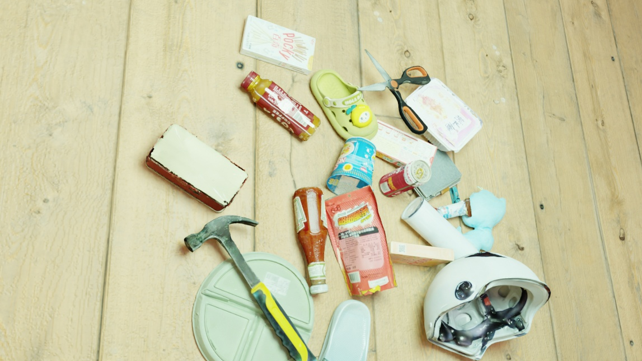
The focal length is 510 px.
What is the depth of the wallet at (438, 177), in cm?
120.0
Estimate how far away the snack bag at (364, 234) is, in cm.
102.8
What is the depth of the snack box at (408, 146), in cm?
116.1
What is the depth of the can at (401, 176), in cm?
109.9
